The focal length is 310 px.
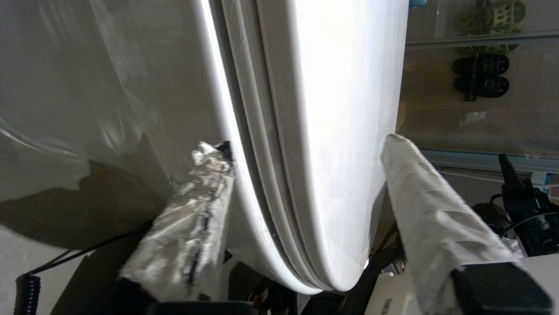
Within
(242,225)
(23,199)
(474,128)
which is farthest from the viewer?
(474,128)

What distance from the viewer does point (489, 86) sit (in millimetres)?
1420

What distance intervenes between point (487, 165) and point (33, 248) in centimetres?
135.4

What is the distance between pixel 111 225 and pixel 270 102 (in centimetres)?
52.8

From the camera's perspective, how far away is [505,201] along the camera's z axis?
2.097ft

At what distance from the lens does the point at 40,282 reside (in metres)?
0.47

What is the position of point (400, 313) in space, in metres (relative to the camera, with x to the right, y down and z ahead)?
(0.173, 0.224, 0.438)

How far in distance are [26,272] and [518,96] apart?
5.837ft

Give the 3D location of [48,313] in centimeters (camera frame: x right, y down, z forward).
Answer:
(-36.1, 24.3, 47.6)

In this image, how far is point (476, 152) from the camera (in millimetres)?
1202

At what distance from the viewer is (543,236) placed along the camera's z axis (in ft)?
1.97

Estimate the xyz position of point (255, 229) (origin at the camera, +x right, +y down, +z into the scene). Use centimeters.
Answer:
(-1.7, 5.2, 22.4)

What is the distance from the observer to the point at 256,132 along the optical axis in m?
0.19

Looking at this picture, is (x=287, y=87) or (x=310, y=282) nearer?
(x=287, y=87)

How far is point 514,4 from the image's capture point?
131.6cm

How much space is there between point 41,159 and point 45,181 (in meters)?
0.04

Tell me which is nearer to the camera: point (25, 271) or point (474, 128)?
point (25, 271)

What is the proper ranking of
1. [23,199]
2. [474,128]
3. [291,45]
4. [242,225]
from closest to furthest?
[291,45]
[242,225]
[23,199]
[474,128]

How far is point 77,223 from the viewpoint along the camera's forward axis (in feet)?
1.72

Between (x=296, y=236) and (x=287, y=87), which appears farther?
(x=296, y=236)

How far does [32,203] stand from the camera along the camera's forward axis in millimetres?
465

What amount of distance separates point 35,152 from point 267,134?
46.0 cm

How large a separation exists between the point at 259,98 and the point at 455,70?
1.59 meters
